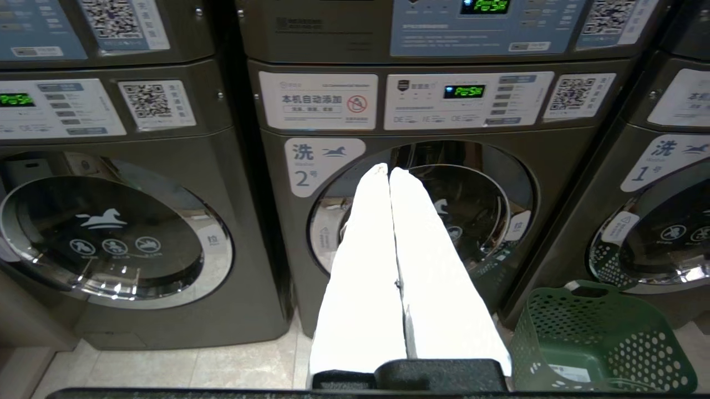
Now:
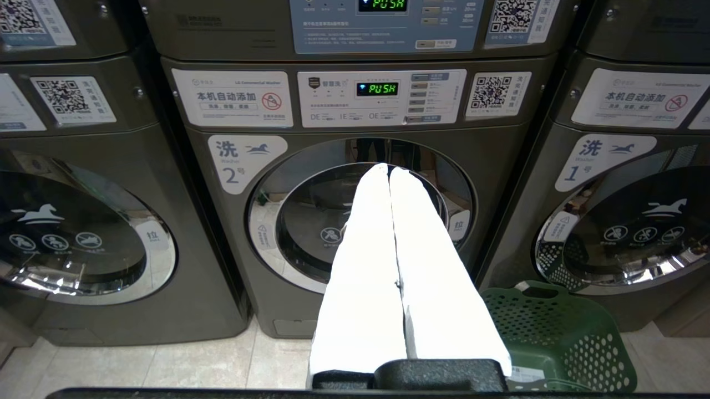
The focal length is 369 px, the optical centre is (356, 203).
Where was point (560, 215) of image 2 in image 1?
[621, 215]
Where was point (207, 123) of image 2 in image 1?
[287, 126]
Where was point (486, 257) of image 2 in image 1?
[535, 257]
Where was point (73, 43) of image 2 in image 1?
[167, 47]
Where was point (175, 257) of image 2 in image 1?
[231, 261]
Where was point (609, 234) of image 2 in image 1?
[667, 233]
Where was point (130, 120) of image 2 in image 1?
[209, 123]
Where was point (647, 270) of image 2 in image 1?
[698, 268]
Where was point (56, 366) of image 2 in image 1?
[99, 370]
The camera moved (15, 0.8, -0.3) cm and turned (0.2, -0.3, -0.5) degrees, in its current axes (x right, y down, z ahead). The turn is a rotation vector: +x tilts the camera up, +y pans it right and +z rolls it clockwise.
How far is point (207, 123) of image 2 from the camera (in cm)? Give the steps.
Same point in image 1: (287, 126)
Lens distortion: small
With the camera's turn undone = (287, 126) rotated by (-0.2, 0.3, 0.5) degrees = (290, 127)
Parallax in x = 290 − 207 = 83 px
Pixels from centre = 290 − 356 = -66 px
Depth = (focal length × move right − pixels from centre × move ahead) / parallax = (369 × 15 − (-66) × (-0.3)) / 83 = (5535 − 19.8) / 83 = 5515.2 / 83 = 66.4 cm
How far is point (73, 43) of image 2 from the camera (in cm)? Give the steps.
Same point in image 1: (167, 47)
Lens distortion: small
With the camera's turn undone = (167, 47) rotated by (-0.2, 0.3, 0.5) degrees = (171, 47)
Parallax in x = 171 − 73 = 98 px
Pixels from centre = 171 − 356 = -185 px
Depth = (focal length × move right − pixels from centre × move ahead) / parallax = (369 × 15 − (-185) × (-0.3)) / 98 = (5535 − 55.5) / 98 = 5479.5 / 98 = 55.9 cm
